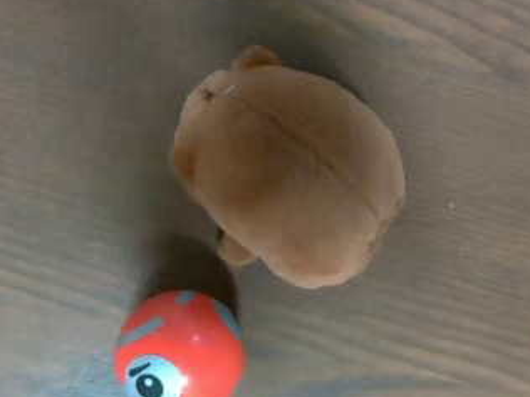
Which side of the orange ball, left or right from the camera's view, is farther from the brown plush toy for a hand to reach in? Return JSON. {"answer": "left"}
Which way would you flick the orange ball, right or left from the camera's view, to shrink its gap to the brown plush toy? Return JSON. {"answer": "right"}
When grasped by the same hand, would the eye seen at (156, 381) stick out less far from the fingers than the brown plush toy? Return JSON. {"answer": "yes"}
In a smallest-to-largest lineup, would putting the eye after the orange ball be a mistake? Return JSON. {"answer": "yes"}
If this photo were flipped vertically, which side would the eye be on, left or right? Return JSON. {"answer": "left"}
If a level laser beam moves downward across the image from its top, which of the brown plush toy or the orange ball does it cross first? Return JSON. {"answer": "the brown plush toy"}
